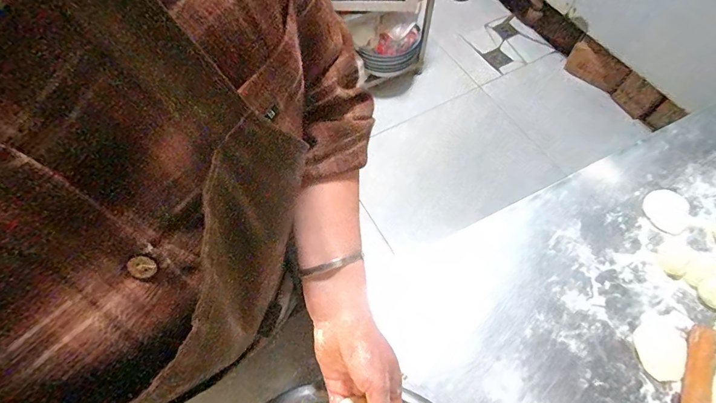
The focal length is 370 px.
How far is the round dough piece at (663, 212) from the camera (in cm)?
57.9
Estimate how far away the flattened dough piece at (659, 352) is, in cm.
48.2
